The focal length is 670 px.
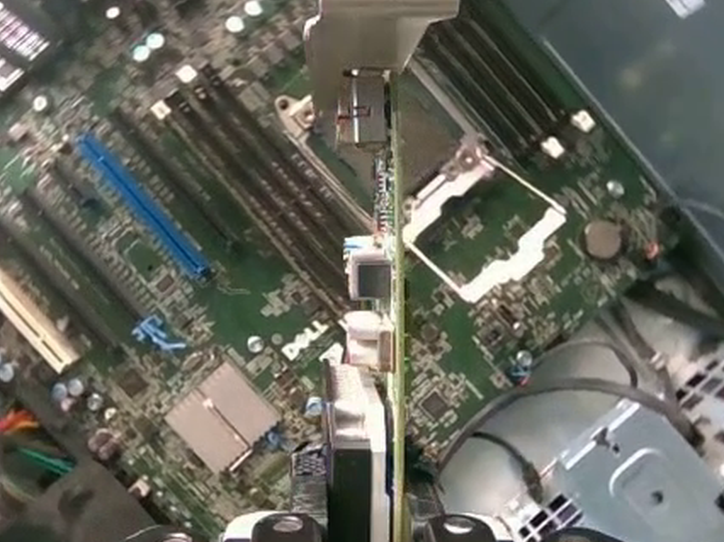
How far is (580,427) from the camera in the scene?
1.214 ft

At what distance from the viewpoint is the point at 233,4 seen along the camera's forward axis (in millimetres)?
338

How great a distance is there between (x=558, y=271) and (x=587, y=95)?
0.091m

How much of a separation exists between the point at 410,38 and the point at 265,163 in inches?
8.44

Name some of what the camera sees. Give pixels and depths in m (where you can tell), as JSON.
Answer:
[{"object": "gpu", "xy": [378, 281]}, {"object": "motherboard", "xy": [177, 248], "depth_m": 0.331}]

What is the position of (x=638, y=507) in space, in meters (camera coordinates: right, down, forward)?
(0.114, 0.098, 0.280)

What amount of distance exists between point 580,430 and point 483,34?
0.218 m

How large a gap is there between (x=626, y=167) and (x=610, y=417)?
141mm

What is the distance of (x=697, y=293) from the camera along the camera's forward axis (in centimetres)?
37.8

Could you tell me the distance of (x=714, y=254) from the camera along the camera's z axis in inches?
14.08

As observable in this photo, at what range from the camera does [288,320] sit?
13.61 inches

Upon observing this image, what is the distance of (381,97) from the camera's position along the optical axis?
0.143 m

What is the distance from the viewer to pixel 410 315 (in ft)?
1.149

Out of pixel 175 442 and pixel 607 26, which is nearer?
pixel 607 26

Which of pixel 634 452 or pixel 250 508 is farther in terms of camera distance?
pixel 250 508

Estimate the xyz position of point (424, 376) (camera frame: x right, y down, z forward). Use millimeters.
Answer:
(32, 55, 353)

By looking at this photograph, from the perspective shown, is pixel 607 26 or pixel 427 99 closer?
pixel 607 26

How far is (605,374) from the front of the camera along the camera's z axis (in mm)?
371
